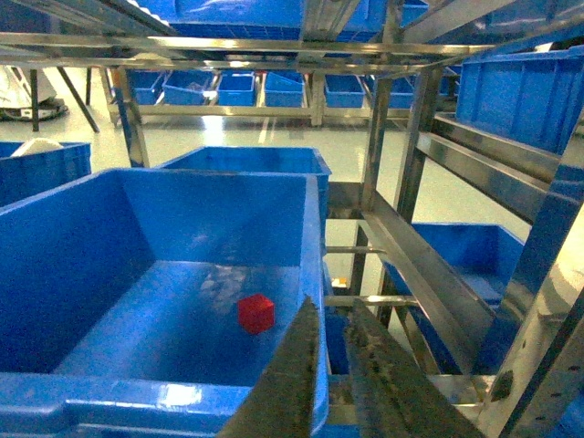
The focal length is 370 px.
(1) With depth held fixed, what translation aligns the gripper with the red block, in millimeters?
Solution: 71 to the left, then 274 down
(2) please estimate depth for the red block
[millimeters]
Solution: 477
